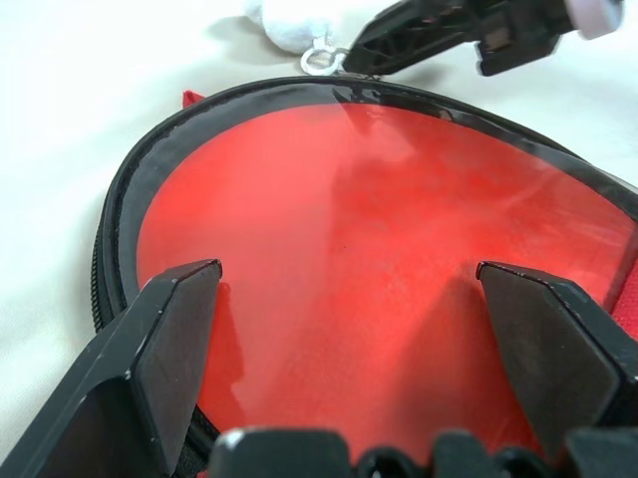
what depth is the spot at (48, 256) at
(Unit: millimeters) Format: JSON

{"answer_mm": 125}

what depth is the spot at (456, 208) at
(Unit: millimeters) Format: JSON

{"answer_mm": 136}

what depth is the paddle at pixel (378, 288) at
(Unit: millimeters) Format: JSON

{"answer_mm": 111}

